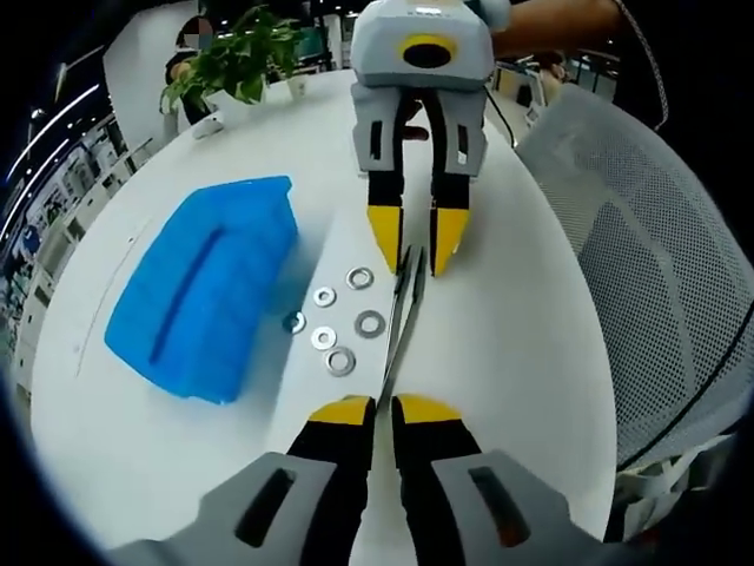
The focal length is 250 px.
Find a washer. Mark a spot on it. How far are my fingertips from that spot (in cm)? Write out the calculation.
Where the fingertips would meet: pixel (389, 400), depth ≈ 11.6 cm
Washer: pixel (338, 372), depth ≈ 13.6 cm
Forward = object depth - fingertip depth = 13.6 - 11.6 = 2.0 cm
Right of the fingertips ≈ -2.9 cm
Down from the fingertips ≈ -0.8 cm
Straight-line distance = sqrt(forward^2 + right^2 + down^2) = sqrt(2.0^2 + (-2.9)^2 + (-0.8)^2) = 3.6 cm
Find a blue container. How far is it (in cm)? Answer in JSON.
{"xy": [192, 303], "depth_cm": 16.5}
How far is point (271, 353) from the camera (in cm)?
14.4
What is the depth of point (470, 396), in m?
0.124
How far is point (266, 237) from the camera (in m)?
0.154
